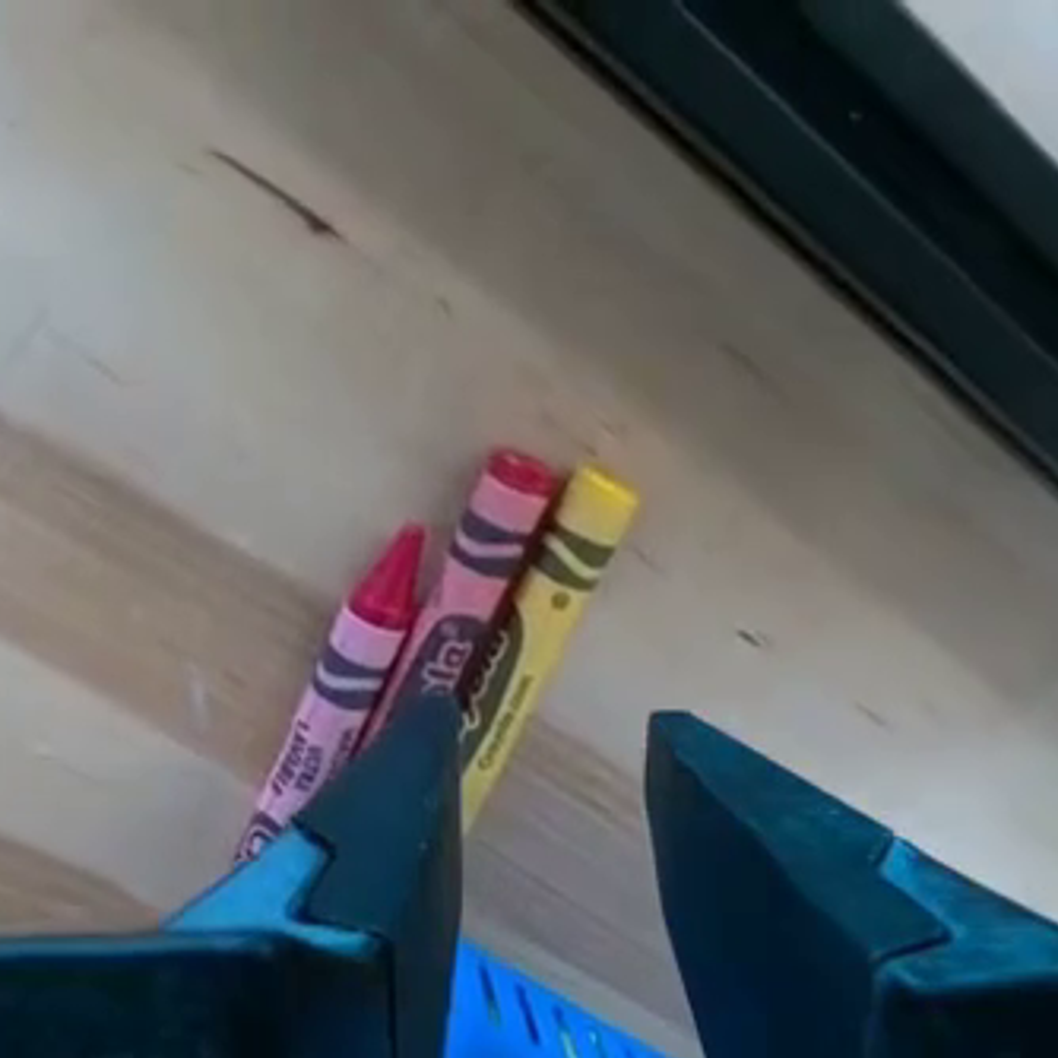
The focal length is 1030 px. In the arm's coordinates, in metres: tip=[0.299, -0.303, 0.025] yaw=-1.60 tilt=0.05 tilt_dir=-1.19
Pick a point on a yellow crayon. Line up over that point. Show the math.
Yellow crayon: at (600, 505)
Where the gripper would land: (557, 660)
Error right in the image ≈ 0.004 m
Error up in the image ≈ 0.021 m
Image right, in the arm's axes = (cos(yaw), sin(yaw)) = (cos(-1.60), sin(-1.60)) = (-0.029, -1.000)
Image up, in the arm's axes = (-sin(yaw), cos(yaw)) = (1.000, -0.029)
Move = error right × image right + error up × image up = 0.004 × (-0.029, -1.000) + 0.021 × (1.000, -0.029) = (0.021, -0.005) m
Goal = tip + move = (0.299, -0.303) + (0.021, -0.005) = (0.320, -0.308) m
Length of the move = √(0.021² + (-0.005)²) = 0.022 m
Lined up already (within 0.02 m)? 0.022 ≥ 0.02, so no
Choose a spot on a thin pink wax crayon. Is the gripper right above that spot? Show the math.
Thin pink wax crayon: at (346, 682)
Where the gripper would land: (557, 660)
Error right in the image ≈ -0.026 m
Error up in the image ≈ -0.002 m
Image right, in the arm's axes = (cos(yaw), sin(yaw)) = (cos(-1.60), sin(-1.60)) = (-0.029, -1.000)
Image up, in the arm's axes = (-sin(yaw), cos(yaw)) = (1.000, -0.029)
Move = error right × image right + error up × image up = -0.026 × (-0.029, -1.000) + (-0.002) × (1.000, -0.029) = (-0.001, 0.026) m
Goal = tip + move = (0.299, -0.303) + (-0.001, 0.026) = (0.298, -0.277) m
Length of the move = √((-0.001)² + 0.026²) = 0.026 m
Lined up (within 0.02 m)? 0.026 ≥ 0.02, so no
